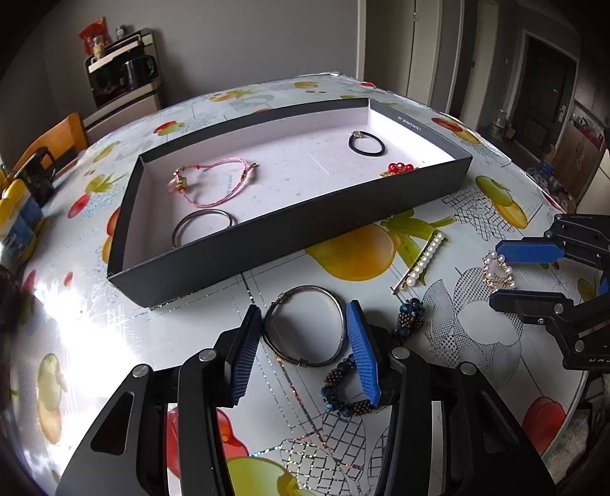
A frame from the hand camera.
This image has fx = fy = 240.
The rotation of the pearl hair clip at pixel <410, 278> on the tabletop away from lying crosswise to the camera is 44 degrees.
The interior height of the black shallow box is 3.8 cm.
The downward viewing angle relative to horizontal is 52 degrees.
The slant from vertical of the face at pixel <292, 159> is 90 degrees.
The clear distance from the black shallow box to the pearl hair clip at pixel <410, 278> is 2.6 cm.
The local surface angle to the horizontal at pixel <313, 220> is 89 degrees.
